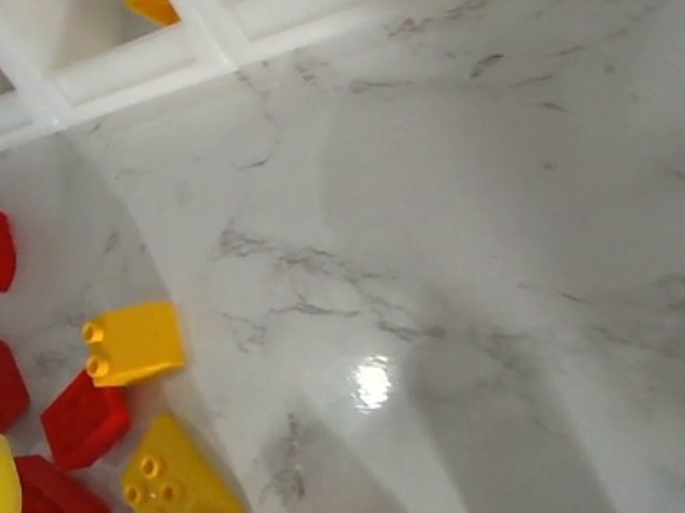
Q: Holding the yellow brick @ (190, 512) in place, does the gripper have to shift left to align with it horizontally?
A: Yes.
Q: To move away from the yellow brick @ (190, 512), should the gripper go up or down in the image?
A: up
